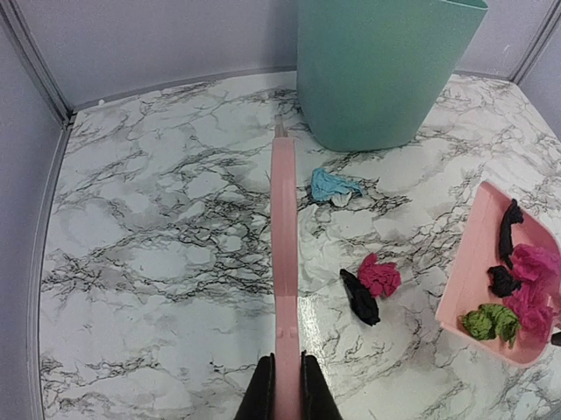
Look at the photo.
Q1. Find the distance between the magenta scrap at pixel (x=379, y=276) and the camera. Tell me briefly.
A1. In camera coordinates, the magenta scrap at pixel (x=379, y=276) has a depth of 324 mm.

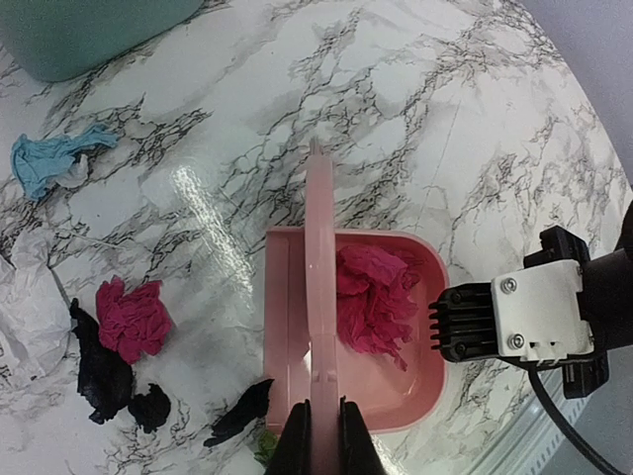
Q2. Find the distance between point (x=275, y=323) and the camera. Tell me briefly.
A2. In camera coordinates, point (x=275, y=323) has a depth of 221 mm.

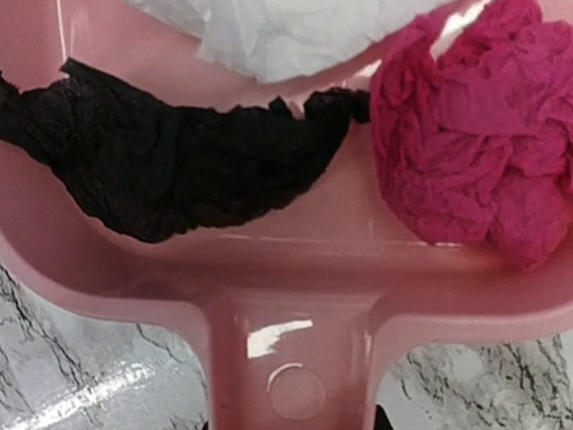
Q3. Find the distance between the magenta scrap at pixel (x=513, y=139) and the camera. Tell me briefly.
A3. In camera coordinates, the magenta scrap at pixel (x=513, y=139) has a depth of 68 mm.

